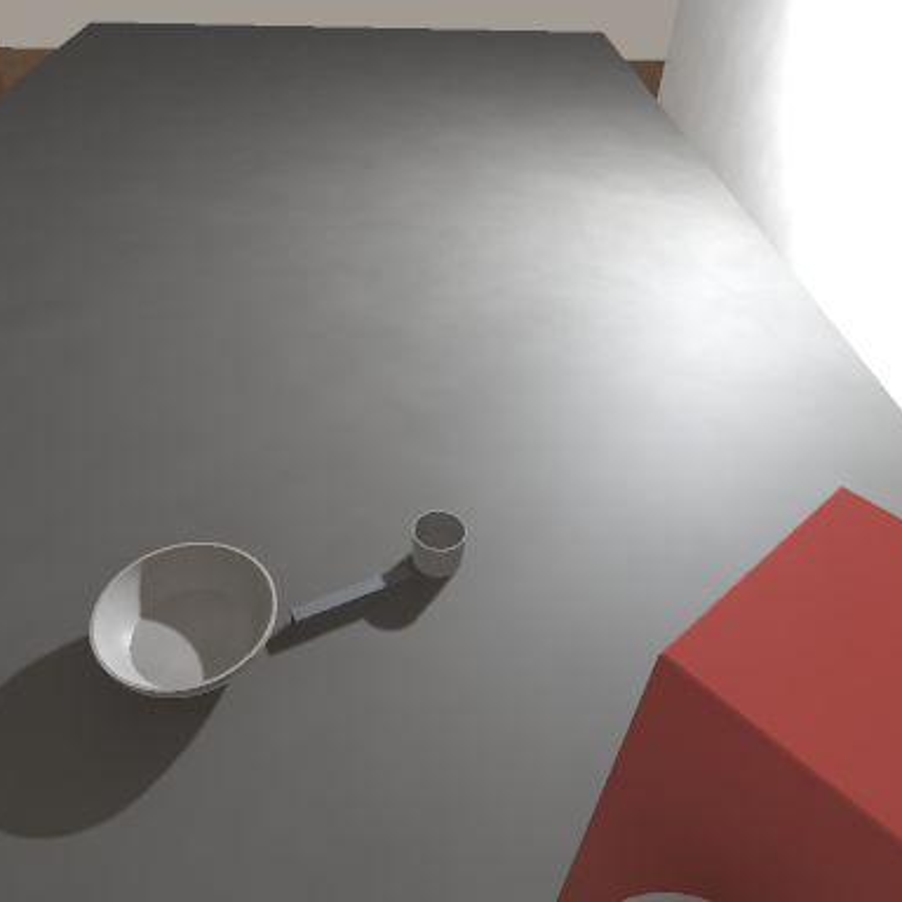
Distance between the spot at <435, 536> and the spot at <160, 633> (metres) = 0.16 m
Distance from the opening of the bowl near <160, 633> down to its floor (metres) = 0.02 m
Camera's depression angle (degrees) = 41 degrees
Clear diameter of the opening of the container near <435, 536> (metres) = 0.03 m
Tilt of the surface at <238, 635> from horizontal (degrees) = 1 degree
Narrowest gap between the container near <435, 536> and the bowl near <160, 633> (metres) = 0.08 m
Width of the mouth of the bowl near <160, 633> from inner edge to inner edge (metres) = 0.08 m
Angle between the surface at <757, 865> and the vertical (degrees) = 0 degrees
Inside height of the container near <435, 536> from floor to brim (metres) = 0.02 m
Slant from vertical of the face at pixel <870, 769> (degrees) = 90 degrees
